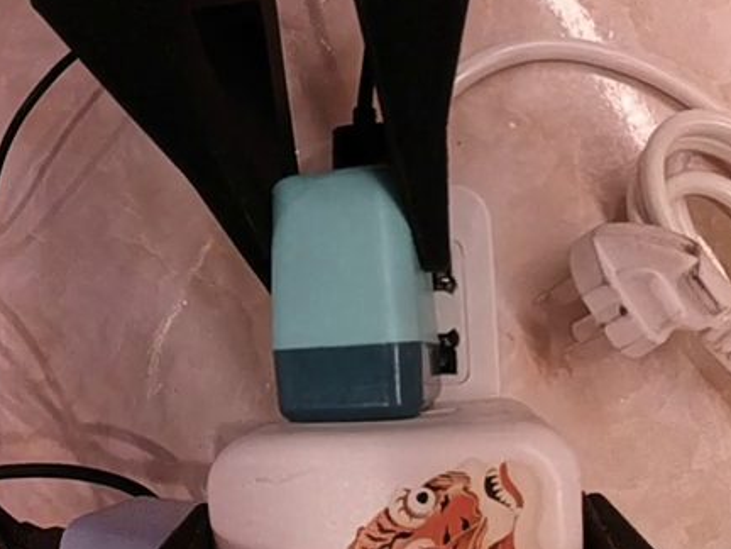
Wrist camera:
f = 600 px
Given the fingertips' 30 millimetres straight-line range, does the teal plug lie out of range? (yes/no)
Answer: yes
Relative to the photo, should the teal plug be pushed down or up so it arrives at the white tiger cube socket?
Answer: down
